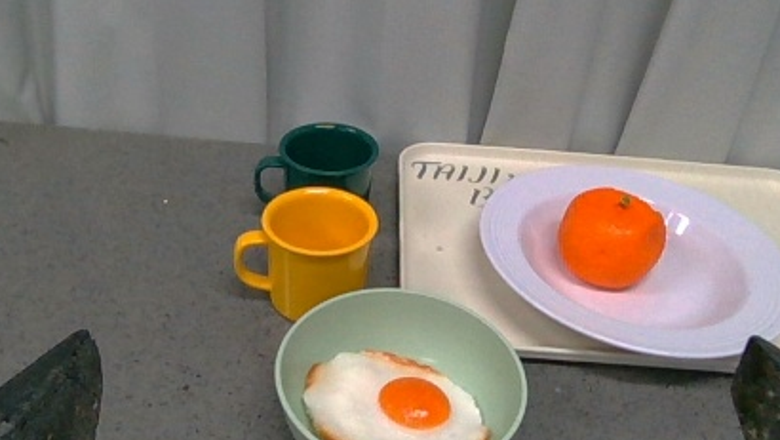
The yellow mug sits 44.1 centimeters from the gripper's fingertips.
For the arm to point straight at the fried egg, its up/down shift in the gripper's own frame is 23.9 centimeters down.
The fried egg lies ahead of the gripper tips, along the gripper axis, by 23.9 centimeters.
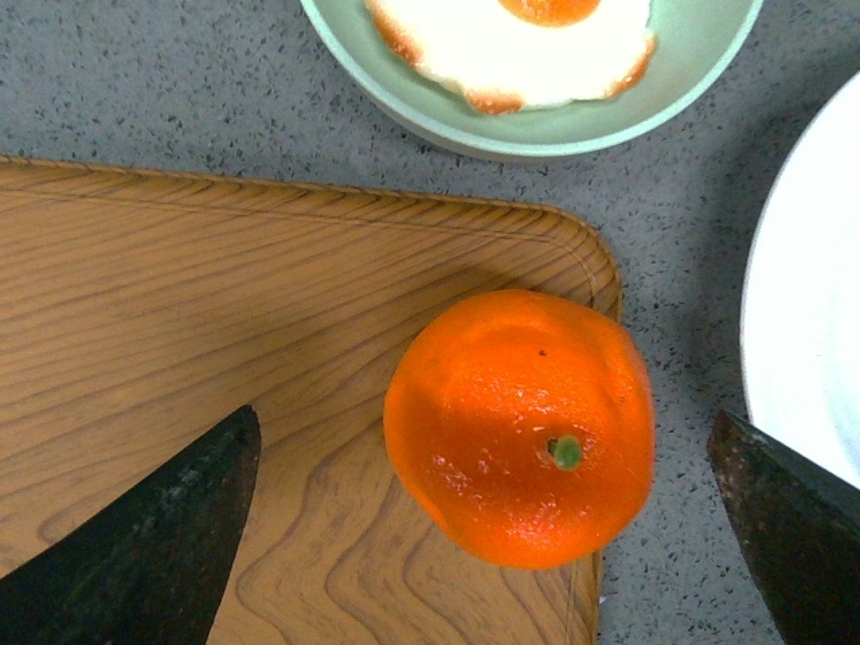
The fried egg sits 13.0 centimeters from the gripper's fingertips.
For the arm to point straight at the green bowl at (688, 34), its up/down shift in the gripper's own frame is 6.4 centimeters up.
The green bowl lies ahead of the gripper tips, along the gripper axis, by 11.0 centimeters.
